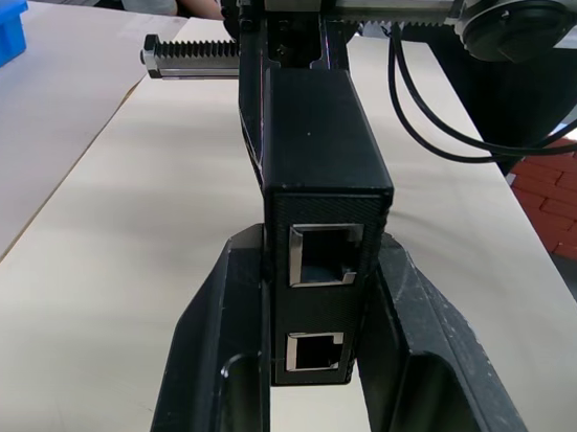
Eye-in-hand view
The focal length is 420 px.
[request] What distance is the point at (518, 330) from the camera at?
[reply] 262 millimetres
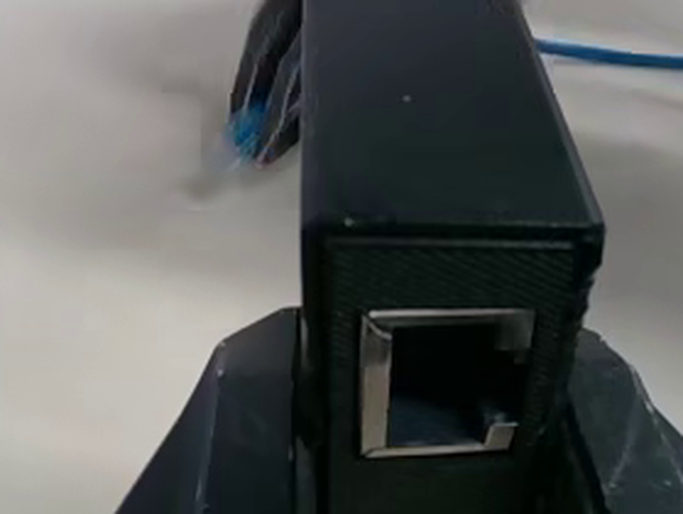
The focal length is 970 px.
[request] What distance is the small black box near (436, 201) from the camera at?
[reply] 65 millimetres
